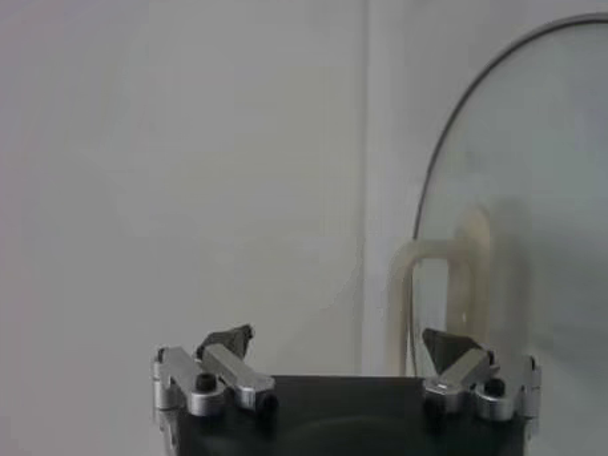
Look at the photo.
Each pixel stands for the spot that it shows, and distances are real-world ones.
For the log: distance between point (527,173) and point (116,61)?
47.4 centimeters.
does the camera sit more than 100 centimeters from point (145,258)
No.
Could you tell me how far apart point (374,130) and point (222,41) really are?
20.9 centimeters.
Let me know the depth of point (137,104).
52.0 centimeters.
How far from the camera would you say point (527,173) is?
22.6 centimeters.
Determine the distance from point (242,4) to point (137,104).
17.1 centimeters.
